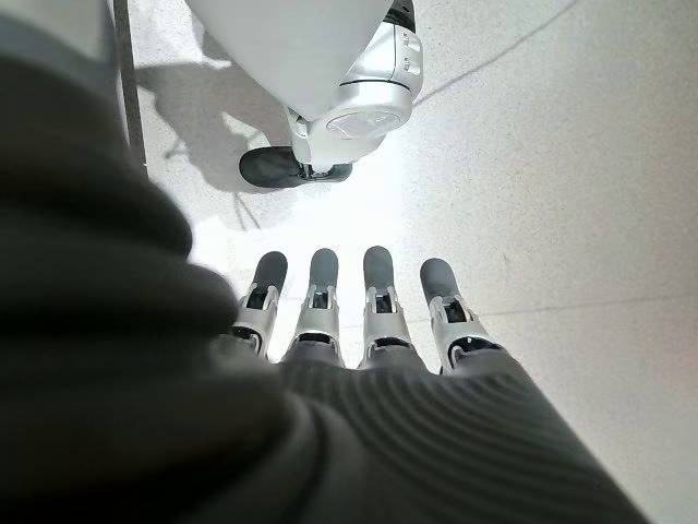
I want to know how far pixel (153,128) is from pixel (608,61).
(1) 194 mm
(2) 725 mm
(3) 467 mm
(4) 301 mm
2
Pixel (612,370) — depth?
(1) 215 mm
(2) 132 mm
(3) 352 mm
(4) 576 mm
4
dist pixel (612,370) to pixel (278,147)?
(1) 1259 mm
(2) 384 mm
(3) 695 mm
(4) 2280 mm
3
